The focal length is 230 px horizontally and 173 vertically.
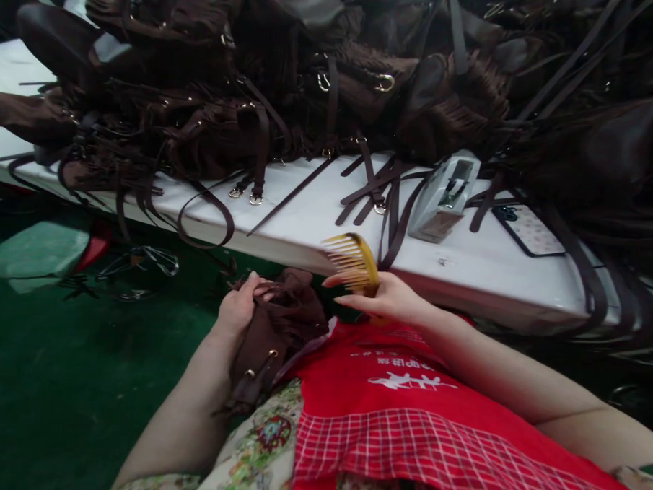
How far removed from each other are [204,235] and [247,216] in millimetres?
212

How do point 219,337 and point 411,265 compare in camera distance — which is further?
point 411,265

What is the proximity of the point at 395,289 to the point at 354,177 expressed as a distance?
1.314ft

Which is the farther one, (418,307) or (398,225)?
(398,225)

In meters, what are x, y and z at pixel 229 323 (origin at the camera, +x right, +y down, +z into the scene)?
(-0.133, 0.143, 0.301)

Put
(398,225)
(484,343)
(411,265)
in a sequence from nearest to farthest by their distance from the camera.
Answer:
1. (484,343)
2. (411,265)
3. (398,225)

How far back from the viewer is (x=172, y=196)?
19.37 inches

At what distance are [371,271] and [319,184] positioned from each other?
35.0cm

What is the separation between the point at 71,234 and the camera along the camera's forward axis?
725 mm

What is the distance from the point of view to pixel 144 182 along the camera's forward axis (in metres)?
0.469

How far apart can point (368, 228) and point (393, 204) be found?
11.0 centimetres

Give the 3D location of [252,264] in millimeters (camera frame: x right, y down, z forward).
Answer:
(-398, 140, 1178)

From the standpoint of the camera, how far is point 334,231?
1.534 feet

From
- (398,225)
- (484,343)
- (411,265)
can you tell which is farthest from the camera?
(398,225)

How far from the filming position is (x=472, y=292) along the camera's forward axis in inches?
17.99

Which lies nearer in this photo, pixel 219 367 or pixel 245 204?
pixel 219 367

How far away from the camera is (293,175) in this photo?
1.811ft

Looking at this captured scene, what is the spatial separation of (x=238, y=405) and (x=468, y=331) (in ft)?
0.938

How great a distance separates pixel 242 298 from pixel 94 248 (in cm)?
78.5

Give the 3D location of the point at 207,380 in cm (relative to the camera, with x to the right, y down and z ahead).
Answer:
(-15.4, 23.2, 28.0)

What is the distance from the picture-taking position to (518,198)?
56.6cm

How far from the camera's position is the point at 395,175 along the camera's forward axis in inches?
22.09

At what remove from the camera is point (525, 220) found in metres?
0.509
